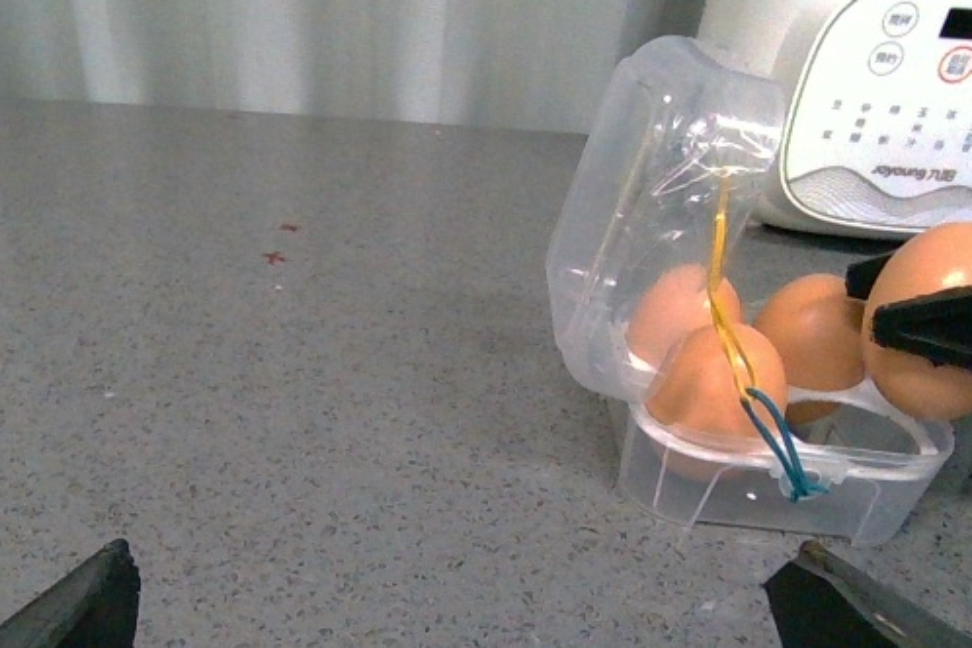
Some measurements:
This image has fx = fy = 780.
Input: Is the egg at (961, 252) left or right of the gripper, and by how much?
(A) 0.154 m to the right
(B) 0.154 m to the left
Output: (A)
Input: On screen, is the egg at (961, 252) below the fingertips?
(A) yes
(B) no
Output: (B)
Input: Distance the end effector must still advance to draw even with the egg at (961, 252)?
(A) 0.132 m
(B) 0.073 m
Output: (A)
